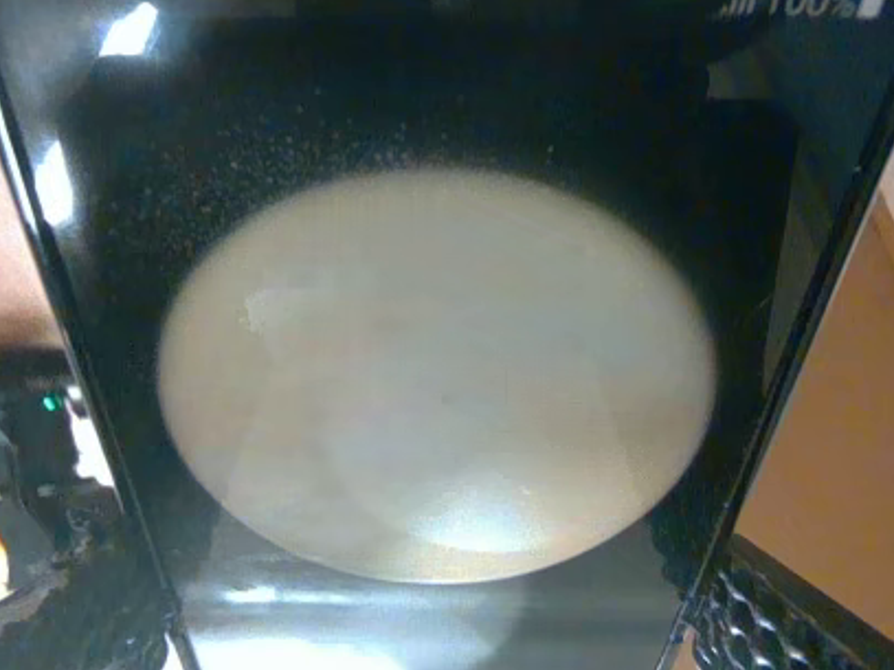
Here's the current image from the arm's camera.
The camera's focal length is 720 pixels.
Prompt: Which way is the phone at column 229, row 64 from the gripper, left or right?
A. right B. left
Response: B

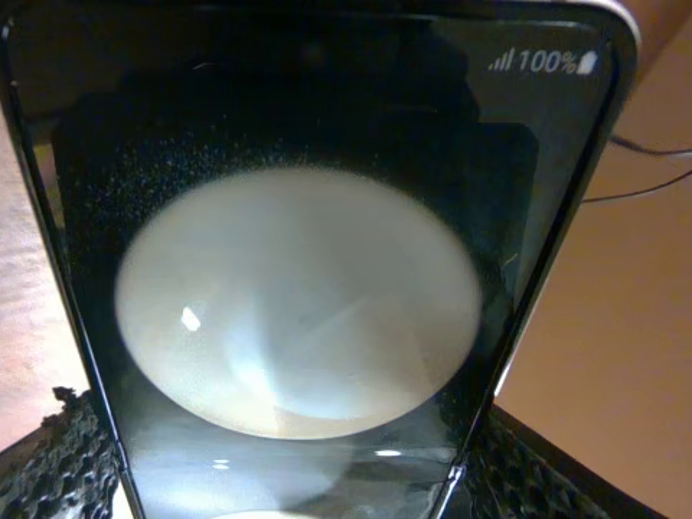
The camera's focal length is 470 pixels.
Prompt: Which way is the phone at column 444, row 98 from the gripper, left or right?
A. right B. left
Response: A

